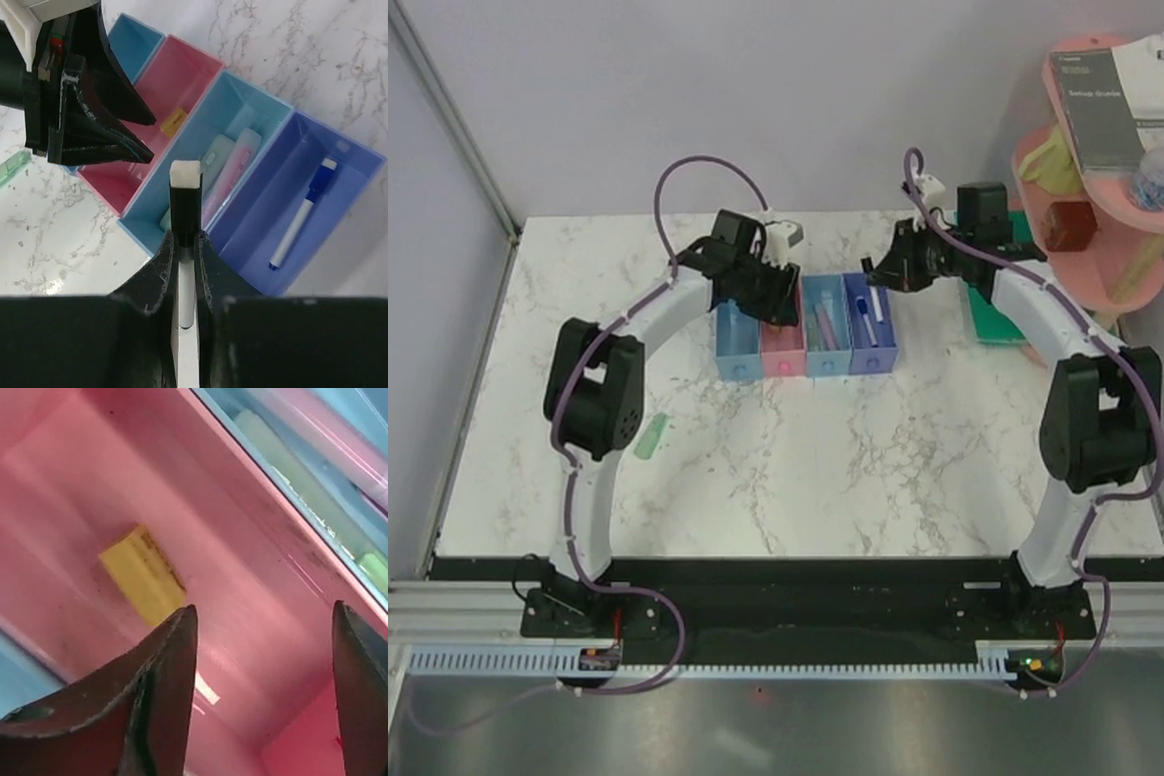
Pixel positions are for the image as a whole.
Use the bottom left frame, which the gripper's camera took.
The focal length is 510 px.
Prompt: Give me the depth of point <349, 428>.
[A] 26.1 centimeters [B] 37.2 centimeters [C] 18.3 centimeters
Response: C

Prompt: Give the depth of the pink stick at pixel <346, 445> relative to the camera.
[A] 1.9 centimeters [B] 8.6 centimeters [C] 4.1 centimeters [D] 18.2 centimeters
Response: D

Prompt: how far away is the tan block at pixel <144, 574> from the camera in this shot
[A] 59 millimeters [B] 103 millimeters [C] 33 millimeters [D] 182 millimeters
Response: D

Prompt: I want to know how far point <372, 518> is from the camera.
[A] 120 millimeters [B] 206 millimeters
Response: B

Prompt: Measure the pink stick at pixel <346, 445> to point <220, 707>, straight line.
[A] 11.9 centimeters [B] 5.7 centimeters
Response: A

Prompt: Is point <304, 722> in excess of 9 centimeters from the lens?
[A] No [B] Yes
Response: B

